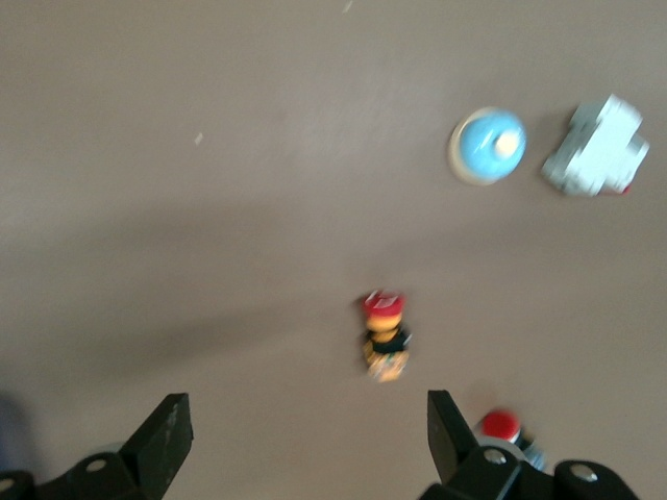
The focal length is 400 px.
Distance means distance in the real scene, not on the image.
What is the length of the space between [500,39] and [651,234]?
10.61 inches

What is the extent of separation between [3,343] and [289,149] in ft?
0.956

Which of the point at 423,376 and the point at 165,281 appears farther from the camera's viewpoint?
the point at 423,376

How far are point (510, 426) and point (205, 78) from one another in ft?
1.447

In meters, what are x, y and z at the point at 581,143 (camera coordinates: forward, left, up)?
(0.370, -0.227, 0.101)

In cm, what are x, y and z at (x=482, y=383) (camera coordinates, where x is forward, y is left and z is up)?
(42.9, -15.6, -14.2)

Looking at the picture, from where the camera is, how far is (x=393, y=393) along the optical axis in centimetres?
41.2

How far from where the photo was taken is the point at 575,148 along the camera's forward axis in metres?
0.372

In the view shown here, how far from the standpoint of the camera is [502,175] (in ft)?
1.190

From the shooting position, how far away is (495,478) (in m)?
0.095

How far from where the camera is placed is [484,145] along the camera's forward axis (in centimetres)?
34.5

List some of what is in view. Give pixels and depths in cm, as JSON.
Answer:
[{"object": "red-topped button", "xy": [500, 424], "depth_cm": 42.1}]

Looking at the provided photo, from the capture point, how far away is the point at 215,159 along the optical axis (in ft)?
1.119

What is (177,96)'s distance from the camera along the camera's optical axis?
32.7 cm

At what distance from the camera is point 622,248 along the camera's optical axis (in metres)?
0.430

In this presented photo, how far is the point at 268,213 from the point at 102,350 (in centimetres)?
19.0

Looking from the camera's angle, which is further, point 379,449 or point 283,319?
point 379,449

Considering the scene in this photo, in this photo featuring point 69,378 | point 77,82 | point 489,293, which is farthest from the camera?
point 489,293
